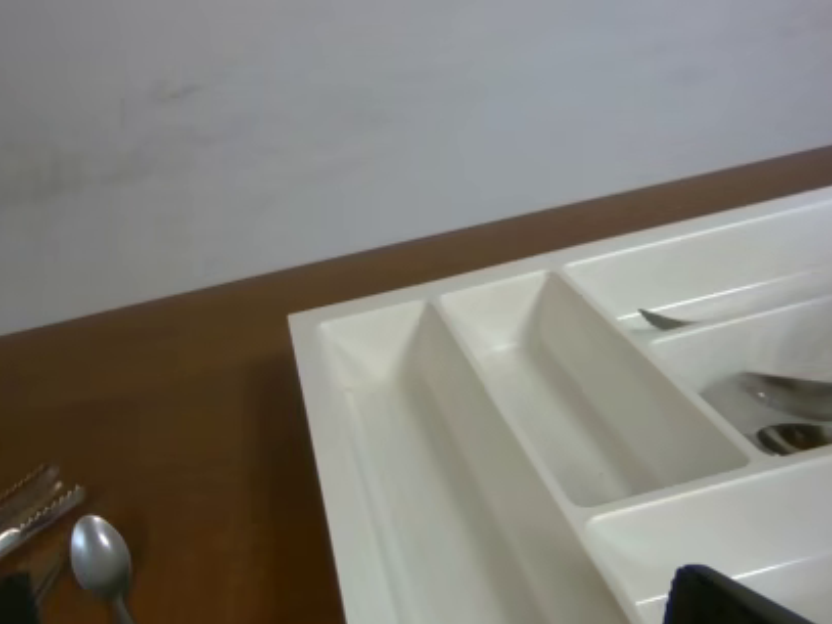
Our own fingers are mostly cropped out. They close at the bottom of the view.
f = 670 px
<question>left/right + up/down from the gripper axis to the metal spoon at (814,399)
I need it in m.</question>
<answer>0.243 m to the right; 0.095 m down</answer>
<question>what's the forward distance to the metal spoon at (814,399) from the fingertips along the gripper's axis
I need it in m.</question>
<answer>0.235 m</answer>
